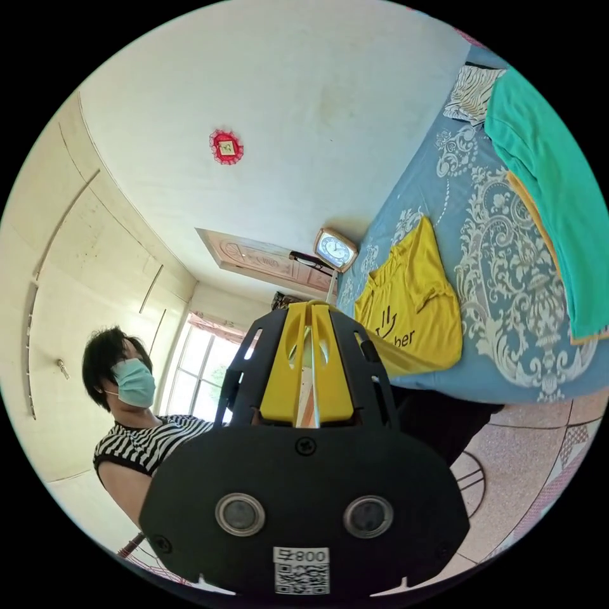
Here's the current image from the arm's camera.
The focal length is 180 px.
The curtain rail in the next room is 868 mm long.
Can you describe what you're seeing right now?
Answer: A fisheye view past a black and yellow gripper shows clothes laid out on a patterned bed, a clock near the wall, and a person in a face mask beside a bright window.
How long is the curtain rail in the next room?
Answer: 868 mm.
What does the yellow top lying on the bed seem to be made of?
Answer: Fabric, perhaps cotton.
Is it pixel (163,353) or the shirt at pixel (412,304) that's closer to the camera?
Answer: the shirt at pixel (412,304)
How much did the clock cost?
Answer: Can't tell from the photo.
